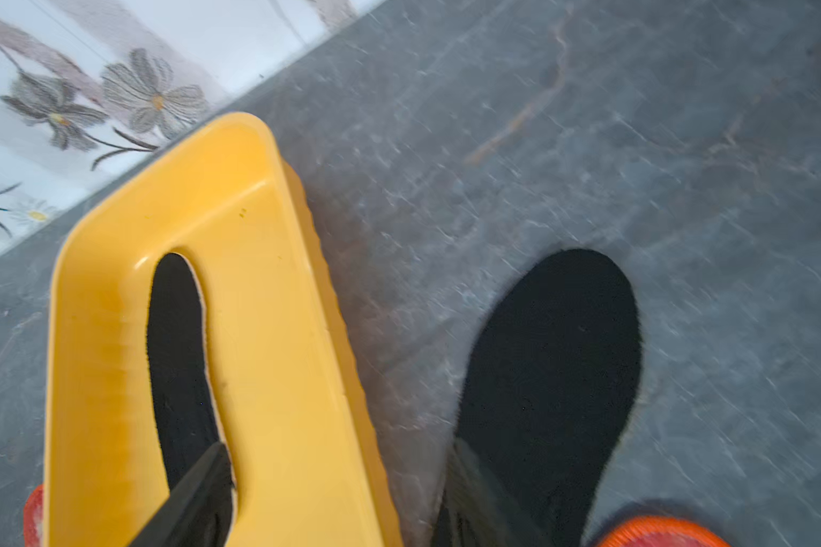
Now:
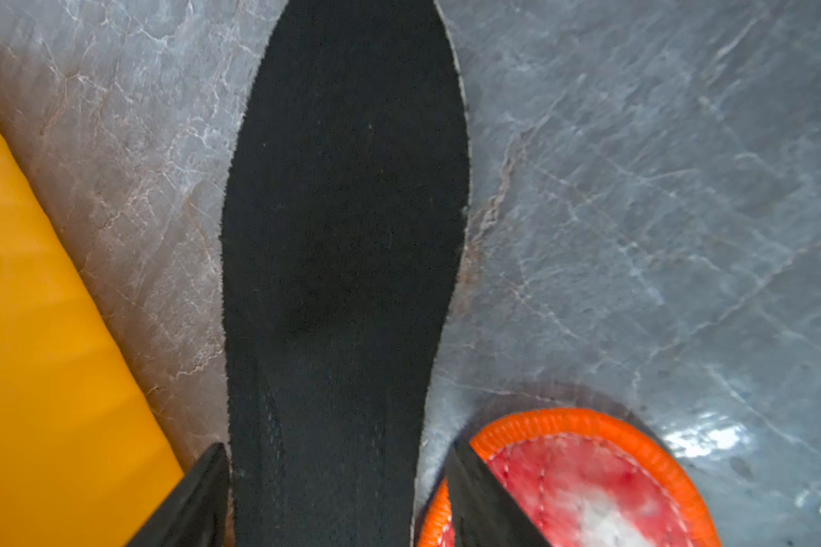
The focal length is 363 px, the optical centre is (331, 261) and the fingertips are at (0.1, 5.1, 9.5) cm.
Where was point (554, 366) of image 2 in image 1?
[676, 495]
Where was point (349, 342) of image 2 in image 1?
[545, 441]
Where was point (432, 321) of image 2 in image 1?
[604, 445]
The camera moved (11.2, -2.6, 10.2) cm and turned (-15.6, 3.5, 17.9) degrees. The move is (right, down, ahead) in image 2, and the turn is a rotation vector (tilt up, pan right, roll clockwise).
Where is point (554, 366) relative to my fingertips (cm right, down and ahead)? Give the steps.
Match in image 1: (676, 495)
Lens distortion: small, but non-square pixels can throw off triangulation
Depth ≈ 9.9 cm
Right of the camera ≈ 6.1 cm
Down from the camera ≈ 2.7 cm
Offset = (right, down, depth) − fingertips = (6.1, 2.7, 9.9) − (0.1, 5.1, 9.5) = (6.0, -2.4, 0.4) cm
Between the fingers? no
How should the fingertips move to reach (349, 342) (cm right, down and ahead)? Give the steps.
Match in image 1: (545, 441)
Lens distortion: small
Without the rotation = (545, 441) rotated by (15.6, -3.5, -17.9) degrees = (529, 266)
Shift in x = 529 − 349 = 180 px
Pixels from centre = 529 − 331 = 198 px
Depth = (focal length × move right − pixels from centre × move ahead) / shift = (363 × 11.2 − 198 × 10.2) / 180 = (4065.6 − 2019.6) / 180 = 2046 / 180 = 11.4 cm
Right of the camera = (x − centre x) × depth / focal length = (349 − 331) × 11.4 / 363 = 0.6 cm
Down from the camera = (y − centre y) × depth / focal length = (342 − 261) × 11.4 / 363 = 2.5 cm
Offset = (right, down, depth) − fingertips = (0.6, 2.5, 11.4) − (0.1, 5.1, 9.5) = (0.5, -2.6, 1.9) cm
Between the fingers? no
